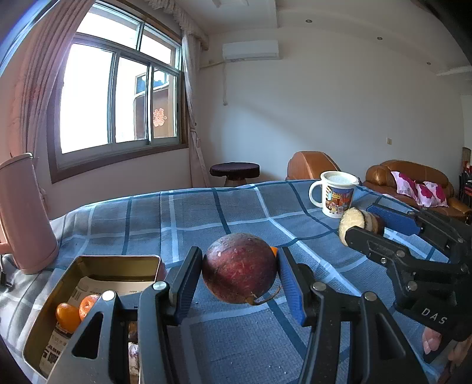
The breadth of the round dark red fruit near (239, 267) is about 0.047 m.
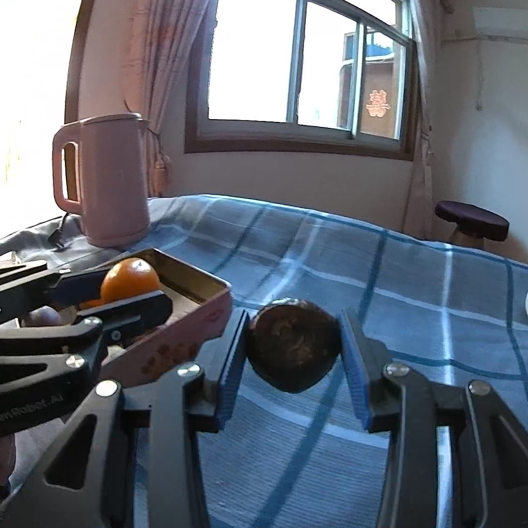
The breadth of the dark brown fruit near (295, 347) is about 0.038 m.
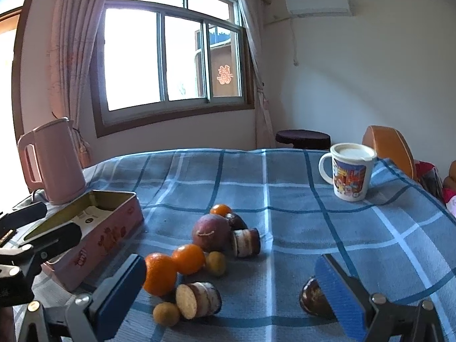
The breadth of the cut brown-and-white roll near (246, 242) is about 0.035 m.
